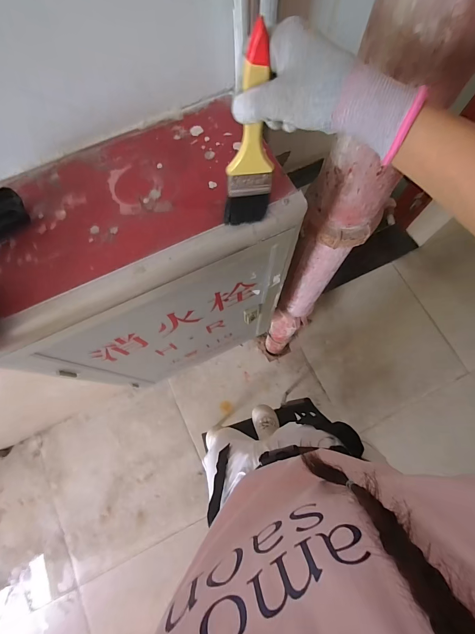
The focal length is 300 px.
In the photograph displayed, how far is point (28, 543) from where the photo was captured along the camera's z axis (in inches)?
53.45

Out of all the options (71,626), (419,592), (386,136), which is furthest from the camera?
(71,626)

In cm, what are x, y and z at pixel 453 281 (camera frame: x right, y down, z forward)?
(116.4, -19.3, 159.2)

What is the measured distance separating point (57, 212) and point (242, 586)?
1.336 ft

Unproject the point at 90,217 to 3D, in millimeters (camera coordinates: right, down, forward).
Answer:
(-178, -120, 357)

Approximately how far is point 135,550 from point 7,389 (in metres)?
0.974

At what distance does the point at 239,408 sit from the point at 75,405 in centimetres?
87.1

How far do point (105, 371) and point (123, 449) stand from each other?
1.204 meters

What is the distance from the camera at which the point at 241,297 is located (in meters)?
0.527

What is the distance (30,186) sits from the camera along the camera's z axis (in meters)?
0.370

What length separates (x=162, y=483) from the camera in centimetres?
148.2

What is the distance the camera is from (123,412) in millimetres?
1589

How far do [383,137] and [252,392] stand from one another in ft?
5.017

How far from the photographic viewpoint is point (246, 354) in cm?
166.1

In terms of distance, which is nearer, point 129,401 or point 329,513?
point 329,513

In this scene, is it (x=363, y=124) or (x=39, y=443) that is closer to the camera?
(x=363, y=124)

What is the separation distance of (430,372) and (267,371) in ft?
2.998

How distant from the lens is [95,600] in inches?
52.88

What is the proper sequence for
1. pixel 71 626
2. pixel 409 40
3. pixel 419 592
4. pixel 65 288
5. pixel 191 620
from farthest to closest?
1. pixel 71 626
2. pixel 65 288
3. pixel 409 40
4. pixel 191 620
5. pixel 419 592

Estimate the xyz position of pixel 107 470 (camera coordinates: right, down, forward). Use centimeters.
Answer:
(-66.8, 78.9, 151.9)

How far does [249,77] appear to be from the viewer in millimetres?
229

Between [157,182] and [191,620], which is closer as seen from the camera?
[191,620]

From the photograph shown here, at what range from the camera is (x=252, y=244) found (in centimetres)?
36.5
